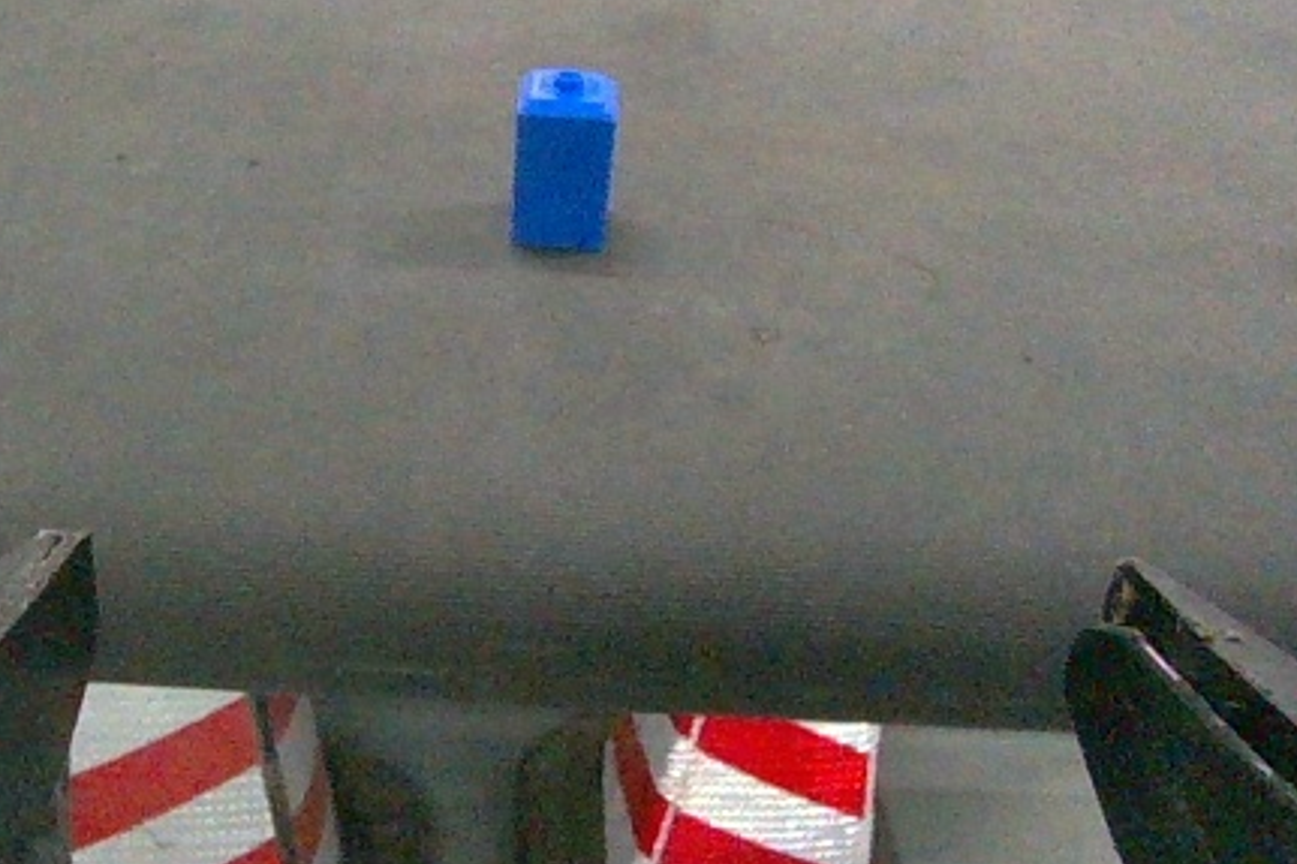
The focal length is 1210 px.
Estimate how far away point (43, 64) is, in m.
0.77
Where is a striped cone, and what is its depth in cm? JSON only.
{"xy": [738, 817], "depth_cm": 98.1}
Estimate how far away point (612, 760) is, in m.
1.15
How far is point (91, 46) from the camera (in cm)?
79.8
